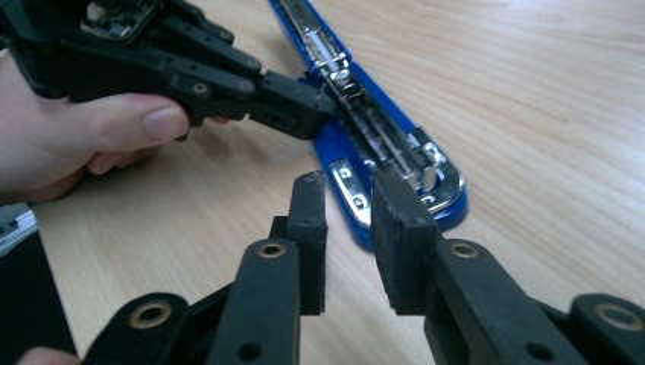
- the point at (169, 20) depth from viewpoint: 154 mm
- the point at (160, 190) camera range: 197 mm
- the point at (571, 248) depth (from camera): 138 mm
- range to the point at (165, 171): 207 mm
